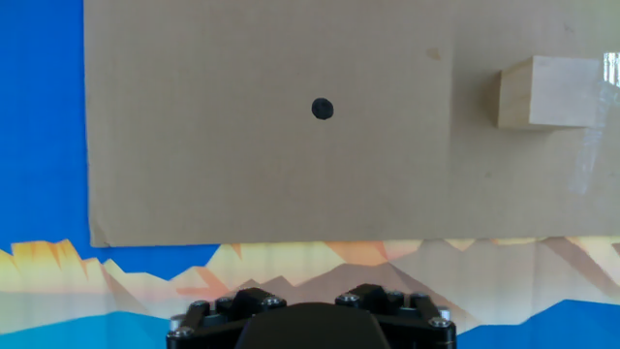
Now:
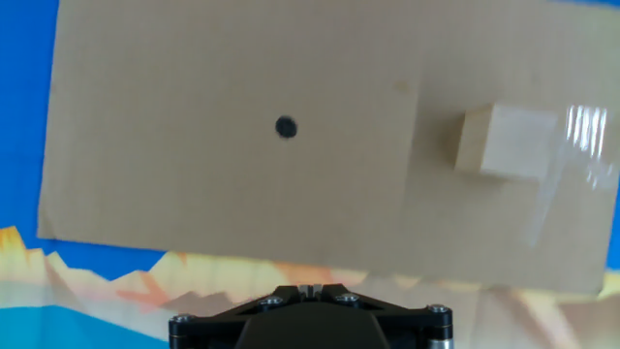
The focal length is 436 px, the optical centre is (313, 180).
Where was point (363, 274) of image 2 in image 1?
[418, 242]
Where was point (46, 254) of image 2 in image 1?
[101, 262]
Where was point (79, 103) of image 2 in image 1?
[114, 108]
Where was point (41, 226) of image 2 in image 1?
[93, 235]
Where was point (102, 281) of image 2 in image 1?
[160, 281]
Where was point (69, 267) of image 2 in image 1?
[125, 272]
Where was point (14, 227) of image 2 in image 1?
[67, 240]
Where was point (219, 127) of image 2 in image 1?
[256, 115]
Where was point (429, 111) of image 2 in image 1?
[464, 72]
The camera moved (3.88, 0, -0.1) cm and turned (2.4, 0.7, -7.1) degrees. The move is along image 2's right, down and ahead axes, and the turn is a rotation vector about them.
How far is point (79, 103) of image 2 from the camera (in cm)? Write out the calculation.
Match in image 1: (114, 108)
Lens distortion: small
Without the rotation = (114, 108) rotated by (-2.4, -0.7, 7.1) degrees = (118, 102)
Disparity in x = 118 - 79 = 39 px
Pixels from centre = 118 - 313 = -195 px
Depth = (focal length * move right - pixels from centre * move ahead) / disparity = (436 * 3.88 - (-195) * (-0.1)) / 39 = (1691.68 - 19.5) / 39 = 1672.18 / 39 = 42.9 cm
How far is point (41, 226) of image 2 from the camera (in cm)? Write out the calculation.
Match in image 1: (93, 235)
Lens distortion: small
Without the rotation = (93, 235) rotated by (-2.4, -0.7, 7.1) degrees = (79, 226)
Disparity in x = 79 - 41 = 38 px
Pixels from centre = 79 - 313 = -234 px
Depth = (focal length * move right - pixels from centre * move ahead) / disparity = (436 * 3.88 - (-234) * (-0.1)) / 38 = (1691.68 - 23.4) / 38 = 1668.28 / 38 = 43.9 cm
